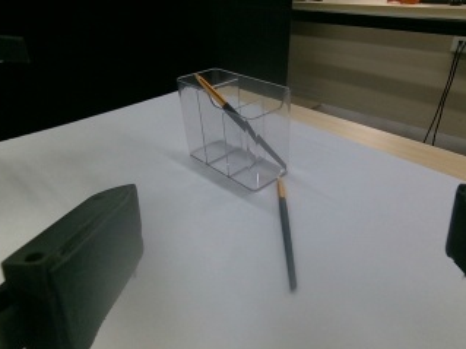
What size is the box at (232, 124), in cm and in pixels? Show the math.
Physical size ~ 12.4 cm
Edges: (231, 178), (234, 73)
Size in the image = sqrt((234 - 231)**2 + (178 - 73)**2) = 105 px
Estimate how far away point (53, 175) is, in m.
0.382
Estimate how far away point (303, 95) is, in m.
1.775
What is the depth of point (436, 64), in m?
1.284
